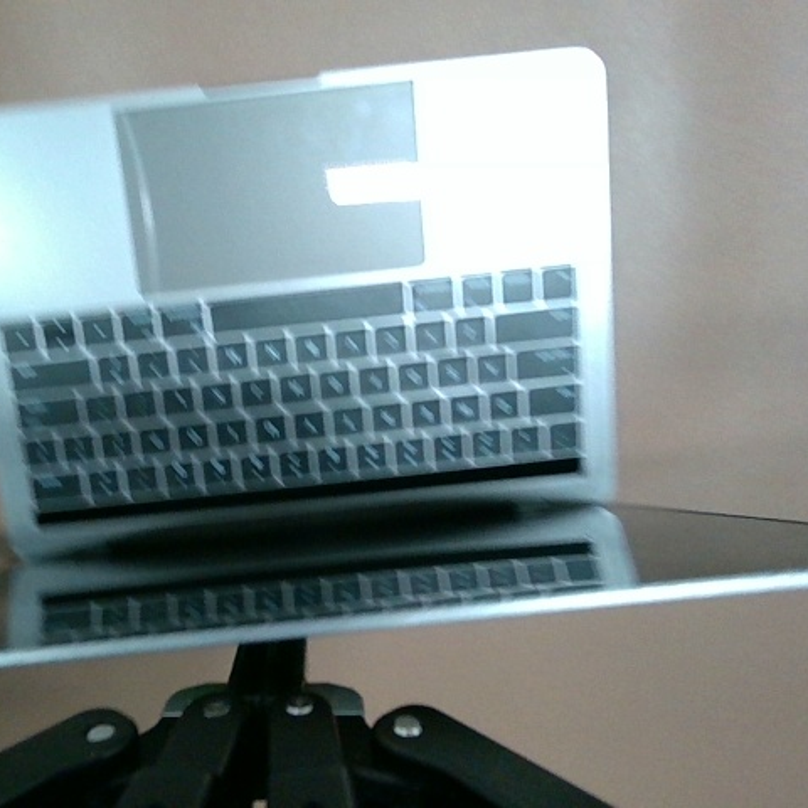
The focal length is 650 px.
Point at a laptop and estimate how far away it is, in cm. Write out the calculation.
Position in the image: (283, 302)
Opposite edges: (264, 84), (307, 517)
Span in pixels = √((307 − 264)² + (517 − 84)²) = 435 px
Physical span ≈ 20.3 cm
Depth = focal length × physical span ÷ span in pixels = 650 × 20.3 ÷ 435 = 30.3 cm
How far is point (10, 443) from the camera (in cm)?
31.8
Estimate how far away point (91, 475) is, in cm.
32.0
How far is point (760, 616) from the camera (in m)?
0.341
